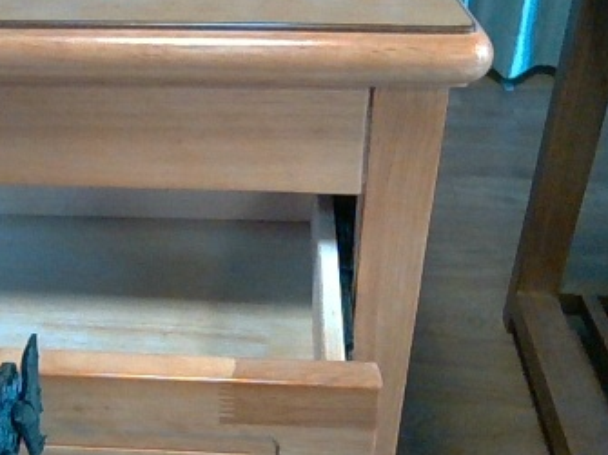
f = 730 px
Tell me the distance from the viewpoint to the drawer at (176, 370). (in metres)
0.273 metres
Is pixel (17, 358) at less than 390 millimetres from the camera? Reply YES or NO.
YES
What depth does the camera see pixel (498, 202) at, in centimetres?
119.9 centimetres
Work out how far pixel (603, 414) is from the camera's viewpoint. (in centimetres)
72.5 centimetres
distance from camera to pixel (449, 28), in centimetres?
33.7 centimetres
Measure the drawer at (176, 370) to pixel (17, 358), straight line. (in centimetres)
6.3 centimetres
